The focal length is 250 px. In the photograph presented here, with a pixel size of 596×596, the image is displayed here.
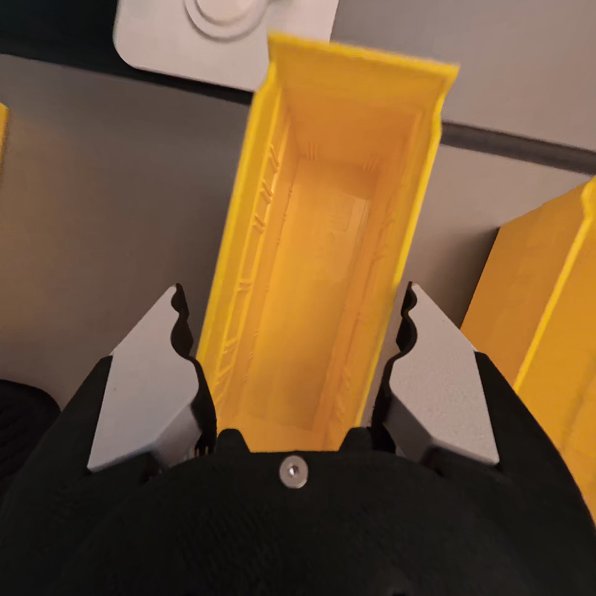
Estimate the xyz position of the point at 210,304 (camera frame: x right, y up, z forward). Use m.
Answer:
(-0.053, -0.004, 0.152)

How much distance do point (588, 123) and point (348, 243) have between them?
0.268 m

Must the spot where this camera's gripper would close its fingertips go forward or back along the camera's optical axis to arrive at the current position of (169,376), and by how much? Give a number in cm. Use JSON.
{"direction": "back", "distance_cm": 7.8}

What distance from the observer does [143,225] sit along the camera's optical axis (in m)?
0.281

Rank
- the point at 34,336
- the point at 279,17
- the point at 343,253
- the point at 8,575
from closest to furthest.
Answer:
the point at 8,575
the point at 343,253
the point at 279,17
the point at 34,336

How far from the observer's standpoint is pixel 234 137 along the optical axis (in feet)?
0.885

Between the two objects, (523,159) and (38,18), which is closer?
(523,159)

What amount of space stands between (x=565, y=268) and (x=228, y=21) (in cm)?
36.8

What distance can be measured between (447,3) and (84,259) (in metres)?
0.468

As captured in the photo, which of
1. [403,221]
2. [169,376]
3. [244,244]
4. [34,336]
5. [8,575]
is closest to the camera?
[8,575]

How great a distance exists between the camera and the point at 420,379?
0.074 meters

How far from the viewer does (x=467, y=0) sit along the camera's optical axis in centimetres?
24.8

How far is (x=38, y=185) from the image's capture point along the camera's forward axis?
286 mm

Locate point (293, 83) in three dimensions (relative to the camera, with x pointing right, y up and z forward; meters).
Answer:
(-0.003, 0.138, 0.161)

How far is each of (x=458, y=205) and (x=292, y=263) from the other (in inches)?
7.17

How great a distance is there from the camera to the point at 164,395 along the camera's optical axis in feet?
0.228

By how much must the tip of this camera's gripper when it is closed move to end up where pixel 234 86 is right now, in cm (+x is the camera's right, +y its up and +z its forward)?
(-6.5, 21.0, 11.0)

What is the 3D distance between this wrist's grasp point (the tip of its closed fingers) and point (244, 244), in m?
0.045

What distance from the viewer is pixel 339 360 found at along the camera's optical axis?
21.6cm

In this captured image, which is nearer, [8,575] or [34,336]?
[8,575]

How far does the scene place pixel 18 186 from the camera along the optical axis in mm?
288

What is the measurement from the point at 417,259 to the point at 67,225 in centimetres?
39.4

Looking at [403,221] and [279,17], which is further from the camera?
[279,17]

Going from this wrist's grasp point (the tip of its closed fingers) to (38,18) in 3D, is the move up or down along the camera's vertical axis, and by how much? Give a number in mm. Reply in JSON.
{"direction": "up", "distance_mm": 295}

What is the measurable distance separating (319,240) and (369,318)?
0.336 ft

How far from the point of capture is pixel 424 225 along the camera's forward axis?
0.859 feet

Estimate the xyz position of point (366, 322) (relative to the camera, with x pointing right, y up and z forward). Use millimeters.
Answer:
(46, -16, 169)
